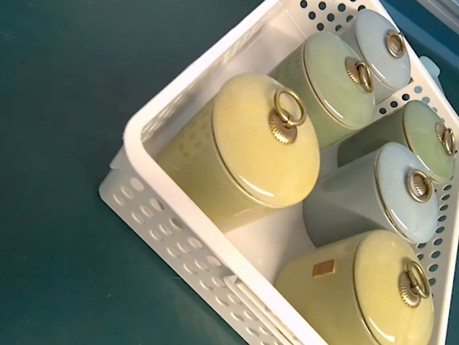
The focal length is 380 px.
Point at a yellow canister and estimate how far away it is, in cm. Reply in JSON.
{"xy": [241, 158], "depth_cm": 20.5}
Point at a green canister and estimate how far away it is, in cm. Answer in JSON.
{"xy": [324, 70], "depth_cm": 27.7}
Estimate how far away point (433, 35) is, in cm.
65.5
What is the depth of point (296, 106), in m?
0.230
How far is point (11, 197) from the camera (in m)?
0.212
